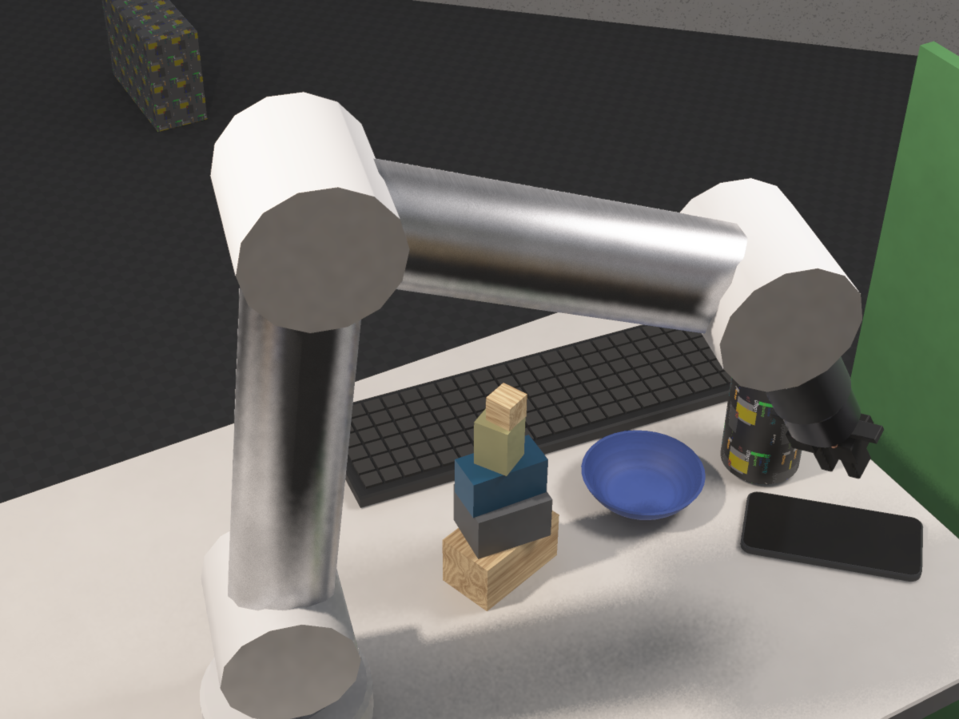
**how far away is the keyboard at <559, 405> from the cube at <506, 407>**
28 cm or so.

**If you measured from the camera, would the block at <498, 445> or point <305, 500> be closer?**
Point <305, 500> is closest.

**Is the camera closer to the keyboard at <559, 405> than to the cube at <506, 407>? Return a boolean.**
False

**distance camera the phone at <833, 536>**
Somewhere near 137 cm.

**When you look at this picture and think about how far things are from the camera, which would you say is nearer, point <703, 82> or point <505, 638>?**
Point <505, 638>, it seems.

